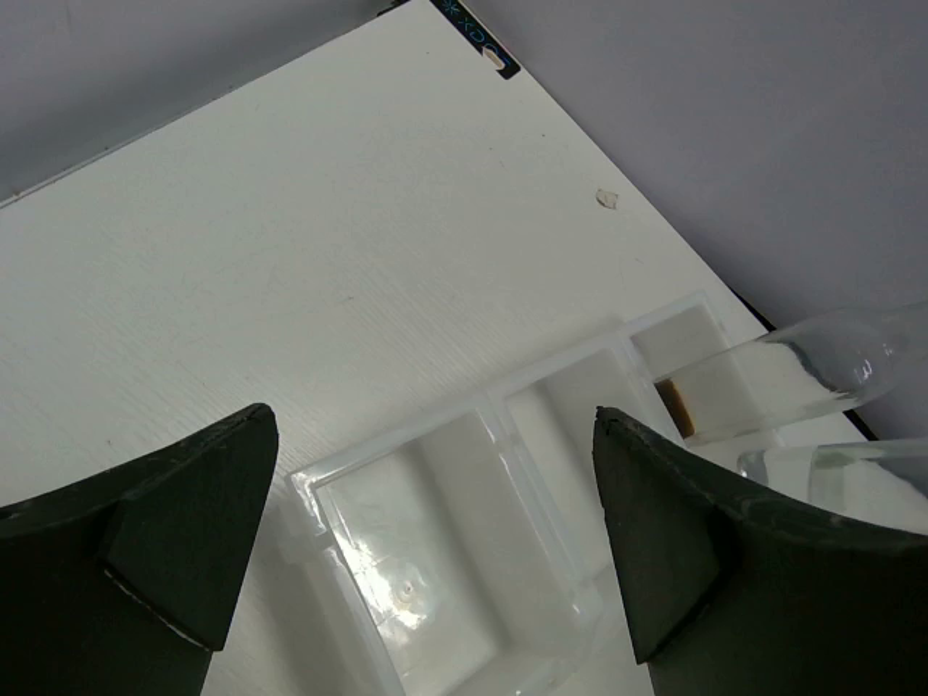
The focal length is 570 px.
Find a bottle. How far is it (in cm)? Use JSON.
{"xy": [830, 363], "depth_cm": 32.3}
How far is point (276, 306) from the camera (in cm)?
36.8
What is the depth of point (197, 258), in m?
0.35
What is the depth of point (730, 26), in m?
0.48
